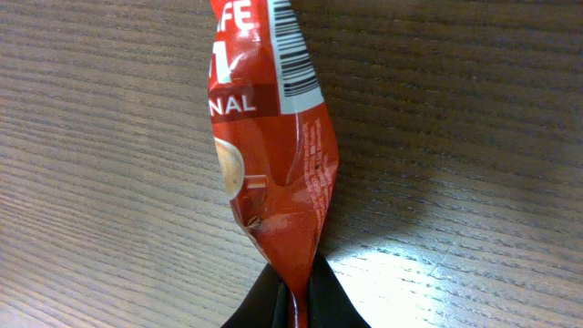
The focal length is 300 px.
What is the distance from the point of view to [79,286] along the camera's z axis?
5.74 inches

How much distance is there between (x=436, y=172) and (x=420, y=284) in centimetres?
3.8

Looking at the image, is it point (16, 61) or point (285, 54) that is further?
point (16, 61)

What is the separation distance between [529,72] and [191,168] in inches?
3.91

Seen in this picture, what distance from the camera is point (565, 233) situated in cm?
7.7

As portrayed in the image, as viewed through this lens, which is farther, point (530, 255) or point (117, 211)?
point (117, 211)

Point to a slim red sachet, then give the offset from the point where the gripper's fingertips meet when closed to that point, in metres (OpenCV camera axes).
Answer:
(272, 137), offset (-0.004, -0.040, -0.029)

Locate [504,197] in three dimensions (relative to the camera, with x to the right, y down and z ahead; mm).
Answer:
(56, 9, 78)

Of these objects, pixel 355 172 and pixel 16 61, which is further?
pixel 16 61

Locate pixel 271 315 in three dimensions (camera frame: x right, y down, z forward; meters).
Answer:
(-0.005, 0.032, 0.061)

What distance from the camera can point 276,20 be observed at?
0.203 ft

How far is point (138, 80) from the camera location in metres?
0.10

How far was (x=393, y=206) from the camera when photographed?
0.09m

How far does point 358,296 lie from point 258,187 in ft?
0.20

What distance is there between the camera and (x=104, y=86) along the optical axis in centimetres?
10.2

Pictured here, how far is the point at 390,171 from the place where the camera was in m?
0.08

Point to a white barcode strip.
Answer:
(293, 55)

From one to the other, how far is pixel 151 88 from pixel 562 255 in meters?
0.13

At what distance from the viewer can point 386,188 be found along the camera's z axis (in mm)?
86
